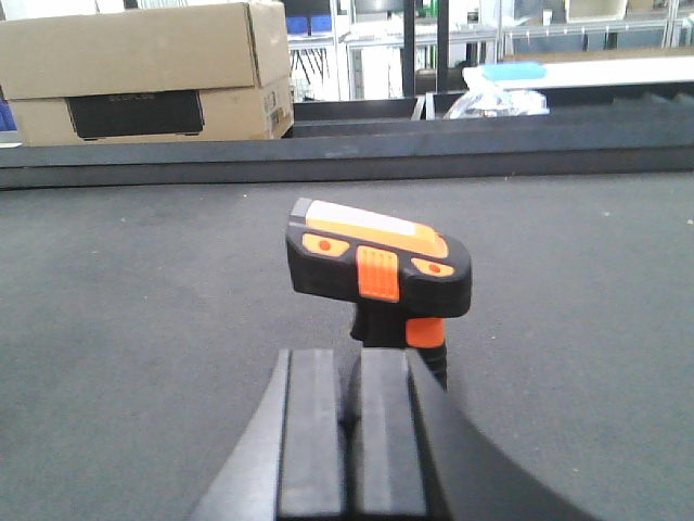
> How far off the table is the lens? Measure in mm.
288mm
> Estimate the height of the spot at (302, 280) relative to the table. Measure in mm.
159mm
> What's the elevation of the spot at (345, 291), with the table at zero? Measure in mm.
152mm
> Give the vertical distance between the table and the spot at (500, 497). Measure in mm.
225mm
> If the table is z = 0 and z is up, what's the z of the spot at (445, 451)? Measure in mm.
223mm
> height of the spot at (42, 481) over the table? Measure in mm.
0mm
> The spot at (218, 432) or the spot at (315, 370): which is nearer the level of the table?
The spot at (218, 432)
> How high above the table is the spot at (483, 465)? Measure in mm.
223mm
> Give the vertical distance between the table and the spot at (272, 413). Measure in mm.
222mm
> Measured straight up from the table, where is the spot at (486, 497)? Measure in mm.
226mm
